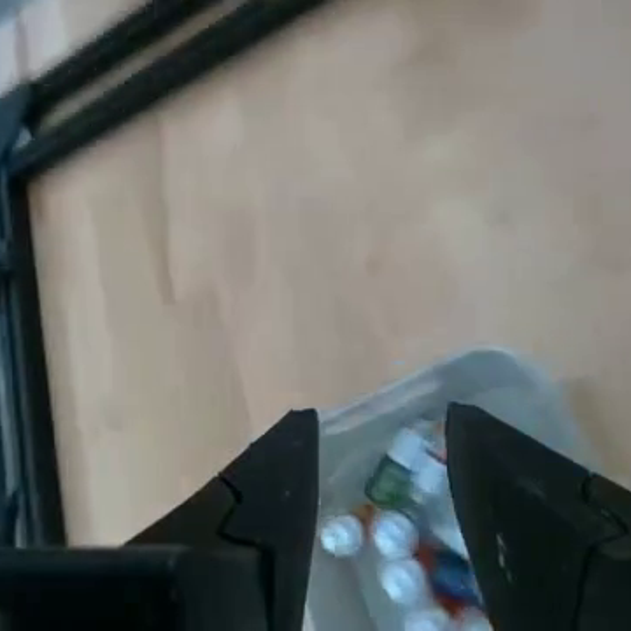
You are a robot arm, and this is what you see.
the food coloring bottles near (400, 526) lateral offset from jaws: 2.3 cm to the right.
end effector approach distance the food coloring bottles near (400, 526): 11.0 cm.
Image up/down needed from the gripper's centerline for the food coloring bottles near (400, 526): Down.
